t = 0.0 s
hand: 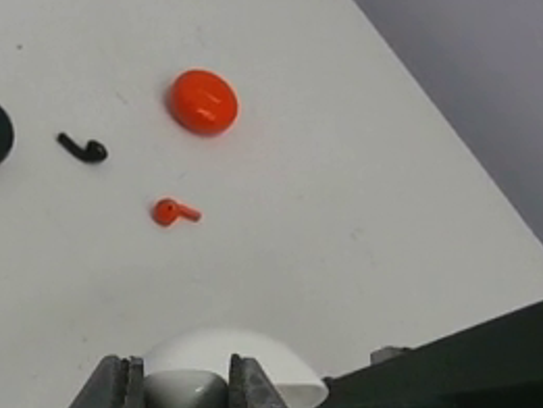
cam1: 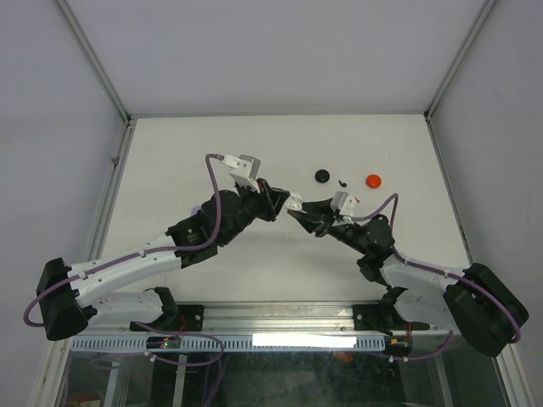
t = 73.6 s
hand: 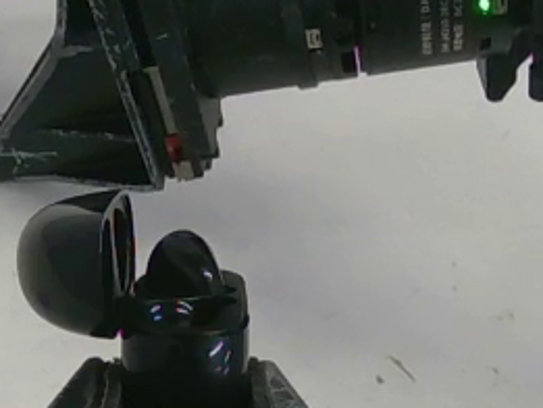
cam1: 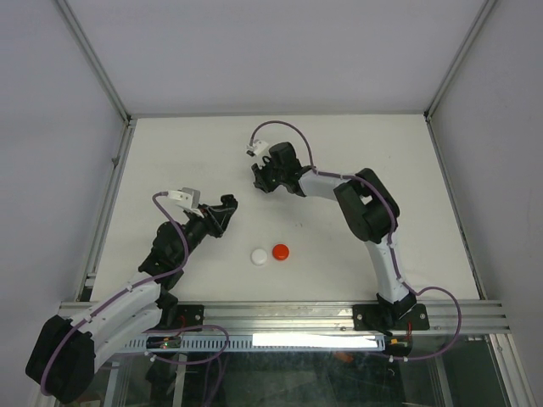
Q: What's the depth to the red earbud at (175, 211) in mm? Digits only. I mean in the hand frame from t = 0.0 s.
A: 508
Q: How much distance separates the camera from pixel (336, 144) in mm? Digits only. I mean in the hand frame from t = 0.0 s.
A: 635
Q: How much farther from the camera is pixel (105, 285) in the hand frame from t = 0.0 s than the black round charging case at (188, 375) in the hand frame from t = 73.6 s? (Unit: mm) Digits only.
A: 340
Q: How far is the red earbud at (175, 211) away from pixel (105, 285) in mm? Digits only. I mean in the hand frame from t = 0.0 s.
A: 73
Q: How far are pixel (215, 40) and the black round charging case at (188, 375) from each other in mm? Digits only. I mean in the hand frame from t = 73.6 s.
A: 179
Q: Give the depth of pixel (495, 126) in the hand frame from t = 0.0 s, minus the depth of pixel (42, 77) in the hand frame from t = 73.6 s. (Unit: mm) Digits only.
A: 449
